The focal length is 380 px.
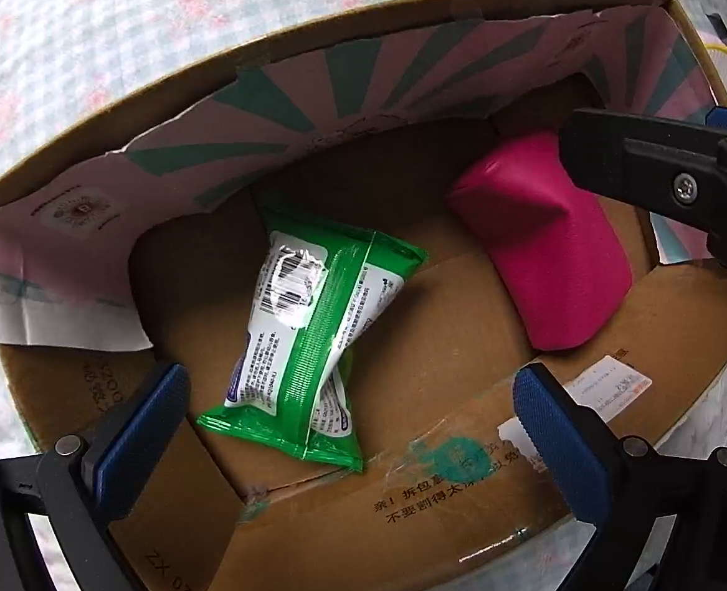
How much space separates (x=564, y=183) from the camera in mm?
142

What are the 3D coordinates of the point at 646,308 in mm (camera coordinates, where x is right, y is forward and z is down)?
(156, 170, 12)

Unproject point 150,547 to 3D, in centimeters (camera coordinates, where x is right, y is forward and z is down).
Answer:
(-7.7, 10.4, 9.6)

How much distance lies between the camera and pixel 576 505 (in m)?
0.071

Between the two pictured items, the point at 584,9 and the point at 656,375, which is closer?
the point at 584,9

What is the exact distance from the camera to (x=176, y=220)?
169 millimetres

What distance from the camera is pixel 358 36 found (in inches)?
3.65

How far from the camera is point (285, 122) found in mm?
127

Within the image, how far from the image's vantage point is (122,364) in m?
0.140

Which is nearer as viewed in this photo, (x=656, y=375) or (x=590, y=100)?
(x=656, y=375)

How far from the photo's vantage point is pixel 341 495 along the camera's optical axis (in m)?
0.160

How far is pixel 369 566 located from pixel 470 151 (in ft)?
0.636

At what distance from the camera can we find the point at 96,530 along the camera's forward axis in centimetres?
4.8

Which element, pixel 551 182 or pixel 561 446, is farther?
pixel 551 182

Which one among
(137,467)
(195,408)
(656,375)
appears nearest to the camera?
(137,467)

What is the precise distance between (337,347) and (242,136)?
86mm

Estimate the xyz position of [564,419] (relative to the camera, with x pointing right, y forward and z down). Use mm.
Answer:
(50, 84, 32)

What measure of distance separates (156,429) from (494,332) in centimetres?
16.5

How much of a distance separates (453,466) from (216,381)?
0.118 metres

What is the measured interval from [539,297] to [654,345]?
0.221 feet

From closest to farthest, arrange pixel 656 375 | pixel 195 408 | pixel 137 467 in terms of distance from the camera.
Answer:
pixel 137 467 < pixel 656 375 < pixel 195 408

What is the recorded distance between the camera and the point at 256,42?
0.268 feet

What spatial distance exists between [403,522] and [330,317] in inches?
3.43
